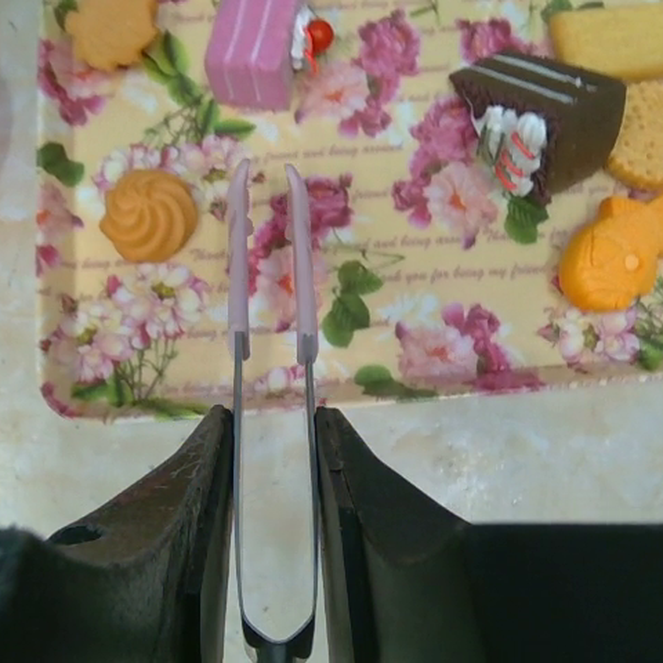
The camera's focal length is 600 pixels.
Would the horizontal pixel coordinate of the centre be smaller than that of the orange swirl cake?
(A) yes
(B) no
(B) no
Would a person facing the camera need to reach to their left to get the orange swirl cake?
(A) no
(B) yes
(A) no
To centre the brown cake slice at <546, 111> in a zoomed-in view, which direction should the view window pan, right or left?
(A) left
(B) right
(B) right
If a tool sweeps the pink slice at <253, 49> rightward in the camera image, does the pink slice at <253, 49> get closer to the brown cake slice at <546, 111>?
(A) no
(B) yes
(B) yes
